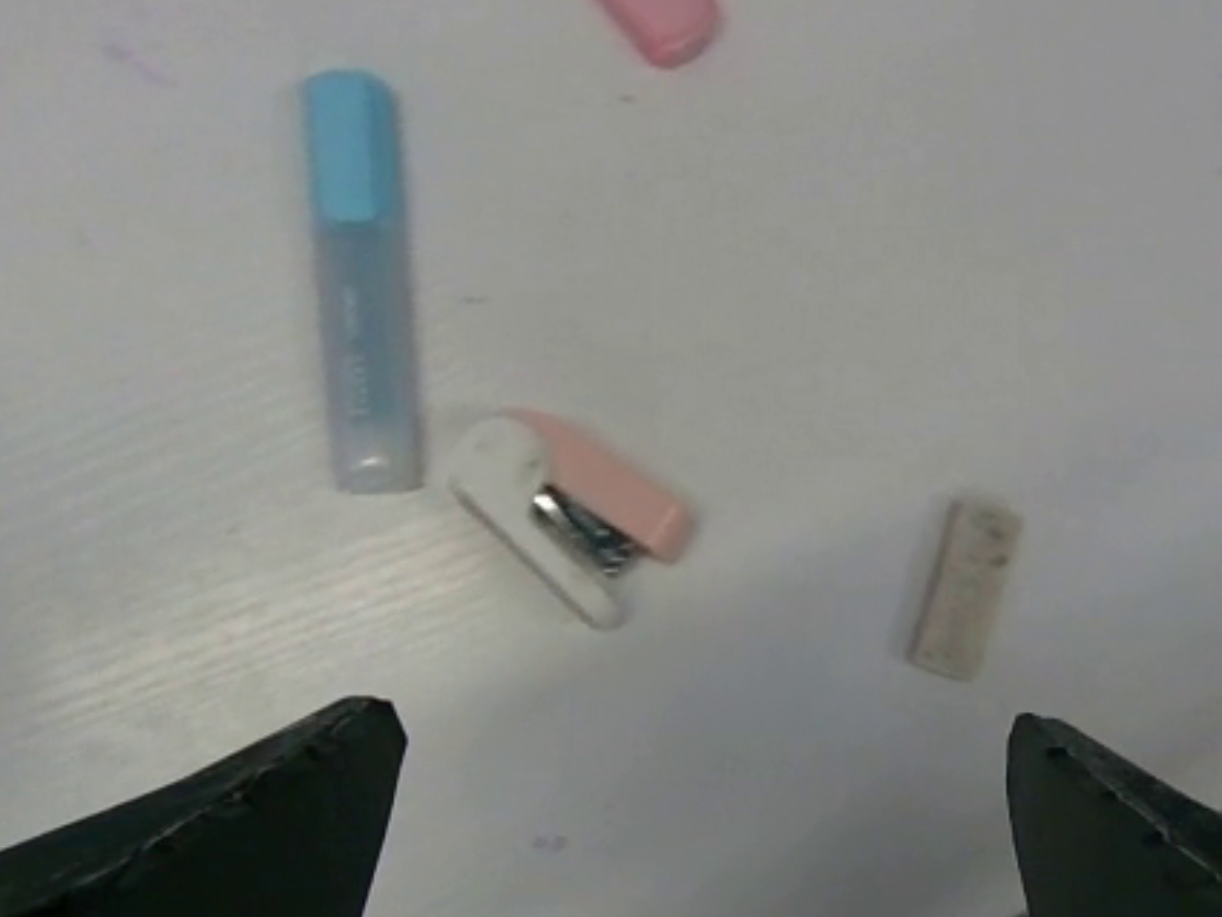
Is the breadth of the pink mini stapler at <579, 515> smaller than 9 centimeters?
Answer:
Yes.
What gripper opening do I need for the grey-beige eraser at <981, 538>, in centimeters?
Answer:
2.2
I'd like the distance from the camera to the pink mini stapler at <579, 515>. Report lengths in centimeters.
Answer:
31.4
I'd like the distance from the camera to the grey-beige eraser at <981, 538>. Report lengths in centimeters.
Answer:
34.6
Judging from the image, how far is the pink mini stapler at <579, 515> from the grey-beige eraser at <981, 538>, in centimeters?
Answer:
12.3
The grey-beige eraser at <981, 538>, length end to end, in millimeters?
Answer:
56
